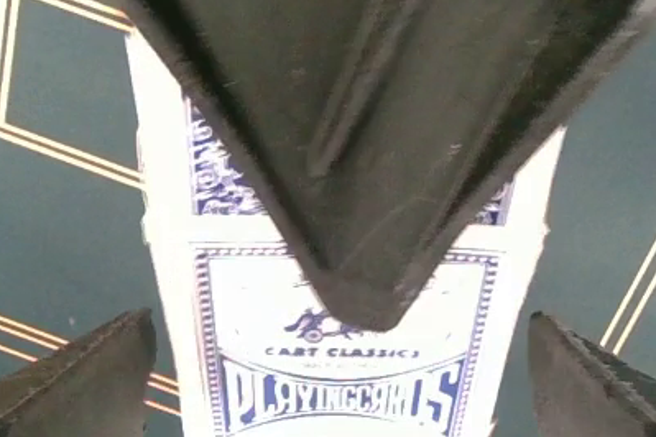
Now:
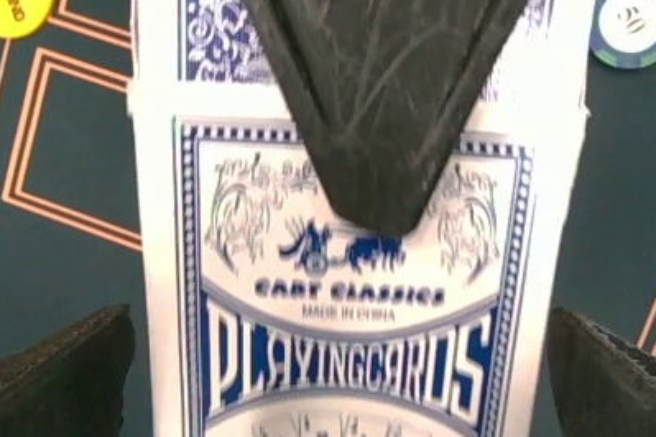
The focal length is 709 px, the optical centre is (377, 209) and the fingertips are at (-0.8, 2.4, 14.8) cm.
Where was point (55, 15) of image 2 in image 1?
out of view
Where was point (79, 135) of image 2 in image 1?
[60, 65]
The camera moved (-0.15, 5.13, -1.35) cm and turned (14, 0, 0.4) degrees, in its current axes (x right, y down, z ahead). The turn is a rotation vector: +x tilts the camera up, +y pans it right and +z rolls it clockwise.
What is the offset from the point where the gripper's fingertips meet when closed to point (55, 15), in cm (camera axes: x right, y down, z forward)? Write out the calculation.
In image 1: out of view, so can't triangulate
Depth by eye ≈ 33.6 cm
Right of the camera ≈ -15.4 cm
Down from the camera ≈ -9.3 cm
From the fingertips = (right, down, depth) - fingertips = (-15.4, -9.3, 33.6) - (-0.8, 2.4, 14.8) = (-14.6, -11.7, 18.8) cm
Between the fingers? no
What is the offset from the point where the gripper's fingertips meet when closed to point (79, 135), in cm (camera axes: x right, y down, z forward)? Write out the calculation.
In image 1: (60, 65)
Lens distortion: small
With the camera's turn undone = (60, 65) rotated by (-14, 0, -0.4) degrees = (66, 242)
Shift in y = 242 - 135 = 107 px
Pixels from centre = 242 - 209 = 33 px
Depth = (focal length * move down - pixels from centre * move ahead) / shift = (709 * 5.13 - 33 * (-1.35)) / 107 = (3637.17 - (-44.55)) / 107 = 3681.72 / 107 = 34.4 cm
Right of the camera = (x - centre x) * depth / focal length = (79 - 377) * 34.4 / 709 = -14.5 cm
Down from the camera = (y - centre y) * depth / focal length = (135 - 209) * 34.4 / 709 = -3.6 cm
From the fingertips = (right, down, depth) - fingertips = (-14.5, -3.6, 34.4) - (-0.8, 2.4, 14.8) = (-13.7, -6.0, 19.6) cm
Between the fingers? no
